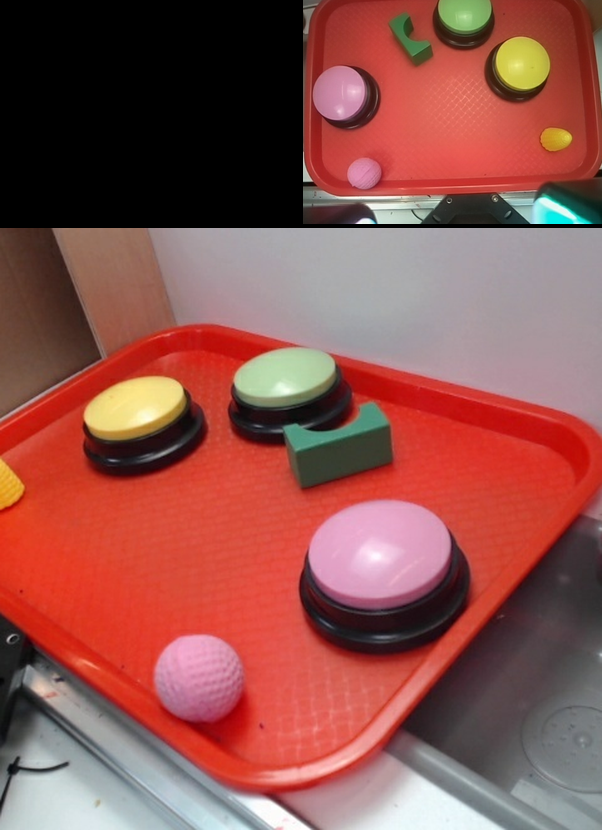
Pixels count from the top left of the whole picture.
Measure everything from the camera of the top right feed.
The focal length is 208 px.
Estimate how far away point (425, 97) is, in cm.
31.5
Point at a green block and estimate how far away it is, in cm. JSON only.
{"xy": [403, 37], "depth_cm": 28.9}
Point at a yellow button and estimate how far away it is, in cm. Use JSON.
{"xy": [521, 65], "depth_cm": 28.2}
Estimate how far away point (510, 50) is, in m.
0.284
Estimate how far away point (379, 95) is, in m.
0.308
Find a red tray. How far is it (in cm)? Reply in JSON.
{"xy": [455, 113], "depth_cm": 31.5}
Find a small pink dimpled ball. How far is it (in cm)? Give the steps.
Position in the image: (364, 173)
Endpoints: (348, 168), (379, 178)
Apparent size = √((379 - 348)² + (178 - 168)²) = 33 px
Actual size ≈ 4.3 cm
Depth = focal length × actual size / apparent size = 208 × 4.3 / 33 = 27.1 cm
